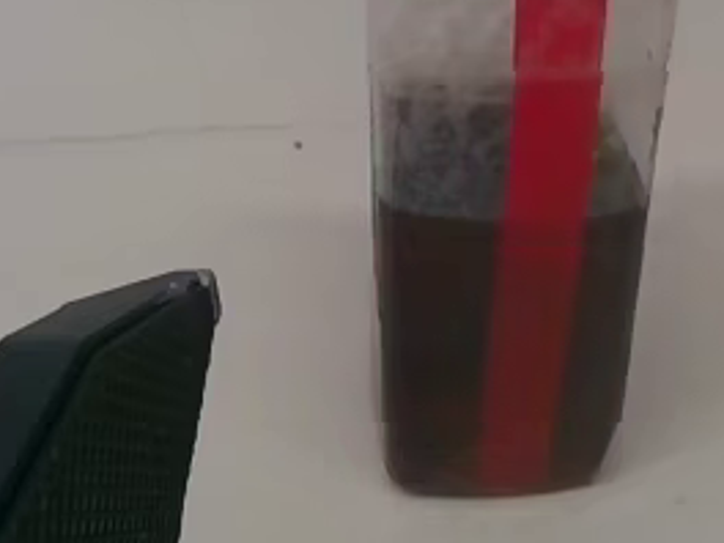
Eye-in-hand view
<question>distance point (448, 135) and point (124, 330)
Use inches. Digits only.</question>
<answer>3.2</answer>
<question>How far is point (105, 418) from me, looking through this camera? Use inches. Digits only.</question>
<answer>3.1</answer>
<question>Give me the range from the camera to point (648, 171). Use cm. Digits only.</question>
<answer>16.3</answer>
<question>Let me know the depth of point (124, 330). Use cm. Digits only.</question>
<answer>8.6</answer>
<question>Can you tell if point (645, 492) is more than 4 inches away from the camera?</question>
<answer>Yep.</answer>
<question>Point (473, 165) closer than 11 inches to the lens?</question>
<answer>Yep.</answer>
